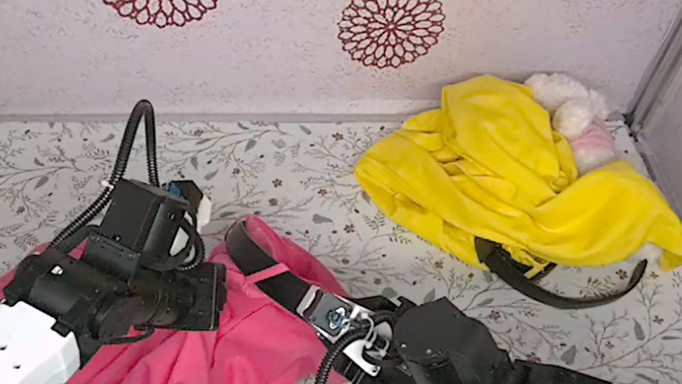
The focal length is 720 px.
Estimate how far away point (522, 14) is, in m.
1.13
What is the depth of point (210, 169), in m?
1.17
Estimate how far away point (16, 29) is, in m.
1.13
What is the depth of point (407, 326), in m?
0.56
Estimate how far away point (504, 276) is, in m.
1.02
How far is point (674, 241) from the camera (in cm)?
96.1
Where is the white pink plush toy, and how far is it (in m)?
(579, 111), 1.025 m
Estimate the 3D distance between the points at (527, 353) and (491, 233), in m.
0.17
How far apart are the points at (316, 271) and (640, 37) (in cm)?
67.9
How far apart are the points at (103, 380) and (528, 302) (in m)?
0.58
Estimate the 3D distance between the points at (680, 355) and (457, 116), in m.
0.44
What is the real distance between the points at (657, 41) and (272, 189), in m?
0.67
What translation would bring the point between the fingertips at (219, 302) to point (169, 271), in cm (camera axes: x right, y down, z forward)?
-3.8, -4.9, -12.5
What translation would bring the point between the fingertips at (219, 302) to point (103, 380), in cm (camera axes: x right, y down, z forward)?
-14.1, 10.2, 5.8
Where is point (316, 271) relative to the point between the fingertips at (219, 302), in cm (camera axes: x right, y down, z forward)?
11.9, -1.4, 17.0
